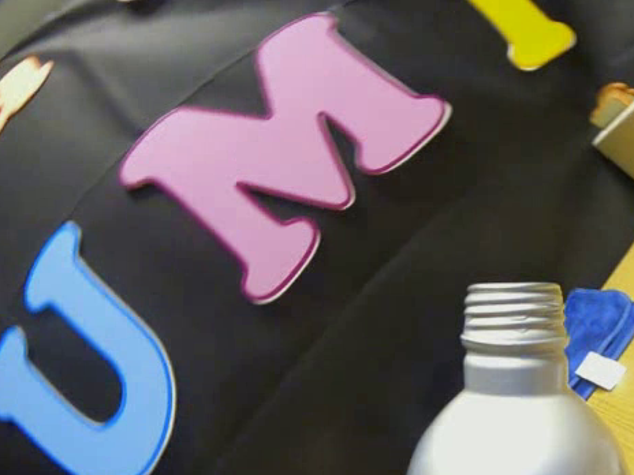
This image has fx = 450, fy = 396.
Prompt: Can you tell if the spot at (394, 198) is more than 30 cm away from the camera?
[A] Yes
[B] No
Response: A

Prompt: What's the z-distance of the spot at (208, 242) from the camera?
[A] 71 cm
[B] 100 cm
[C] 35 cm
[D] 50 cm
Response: D

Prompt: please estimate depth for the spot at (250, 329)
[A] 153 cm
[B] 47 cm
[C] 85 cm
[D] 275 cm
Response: B

